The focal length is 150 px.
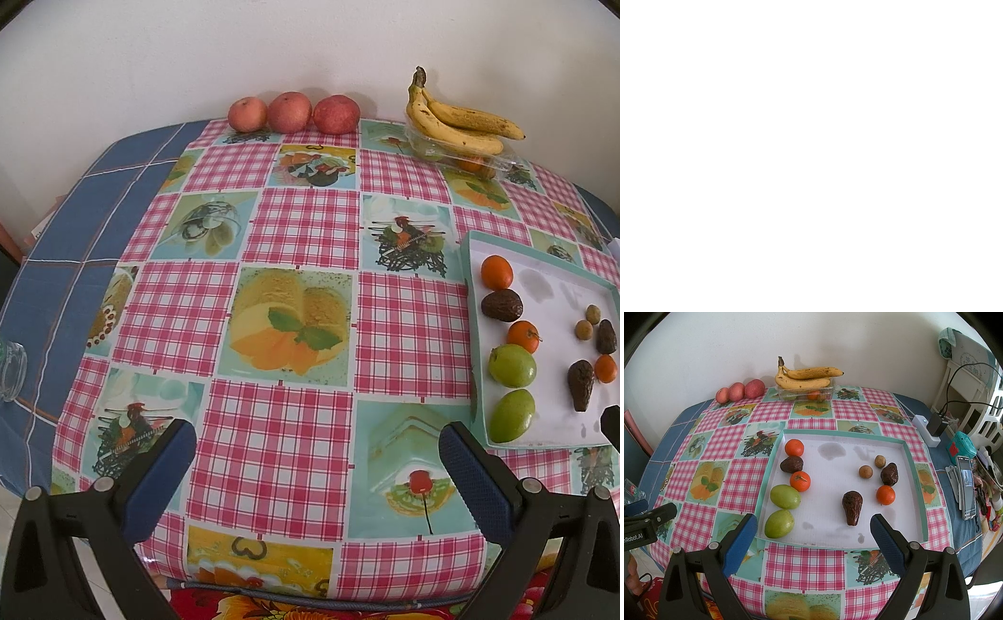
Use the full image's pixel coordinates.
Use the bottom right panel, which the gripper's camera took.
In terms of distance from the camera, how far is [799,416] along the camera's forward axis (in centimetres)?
36.5

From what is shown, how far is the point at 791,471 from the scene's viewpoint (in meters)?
0.264

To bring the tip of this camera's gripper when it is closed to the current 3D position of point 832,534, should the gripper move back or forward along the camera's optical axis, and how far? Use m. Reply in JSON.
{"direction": "forward", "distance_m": 0.089}

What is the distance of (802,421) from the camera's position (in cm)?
35.7

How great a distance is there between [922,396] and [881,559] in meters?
0.687

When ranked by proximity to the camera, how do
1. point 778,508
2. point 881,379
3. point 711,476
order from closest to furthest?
point 778,508
point 711,476
point 881,379

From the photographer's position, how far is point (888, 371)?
41.0 cm

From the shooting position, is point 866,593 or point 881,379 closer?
point 866,593

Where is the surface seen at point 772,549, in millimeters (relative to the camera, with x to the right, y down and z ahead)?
(-64, 121, 206)

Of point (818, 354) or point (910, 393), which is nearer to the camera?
point (818, 354)

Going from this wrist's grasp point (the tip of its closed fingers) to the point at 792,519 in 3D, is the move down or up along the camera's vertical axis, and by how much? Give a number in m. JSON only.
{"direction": "down", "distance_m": 0.029}

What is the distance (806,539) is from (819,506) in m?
0.061

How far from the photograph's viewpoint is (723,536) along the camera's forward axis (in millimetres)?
213

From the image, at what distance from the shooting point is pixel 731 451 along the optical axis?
0.324 meters

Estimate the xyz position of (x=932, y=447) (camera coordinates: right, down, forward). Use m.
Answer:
(0.352, -0.080, 0.316)

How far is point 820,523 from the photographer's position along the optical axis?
229 mm

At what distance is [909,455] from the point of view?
268mm

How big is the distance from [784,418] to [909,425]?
14.24 inches

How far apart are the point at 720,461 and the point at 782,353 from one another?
0.441 metres

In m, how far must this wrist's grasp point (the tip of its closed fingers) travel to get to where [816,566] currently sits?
0.120

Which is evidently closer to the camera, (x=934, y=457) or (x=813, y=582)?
(x=813, y=582)

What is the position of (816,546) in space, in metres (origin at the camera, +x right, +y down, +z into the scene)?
(0.006, 0.112, 0.210)

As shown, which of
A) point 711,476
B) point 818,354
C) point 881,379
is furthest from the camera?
point 881,379

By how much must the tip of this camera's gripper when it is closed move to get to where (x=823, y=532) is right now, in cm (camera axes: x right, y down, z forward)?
(1.7, 5.5, 9.2)

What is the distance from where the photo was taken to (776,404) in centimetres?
41.5

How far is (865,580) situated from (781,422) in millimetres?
392

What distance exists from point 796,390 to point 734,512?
35.5cm
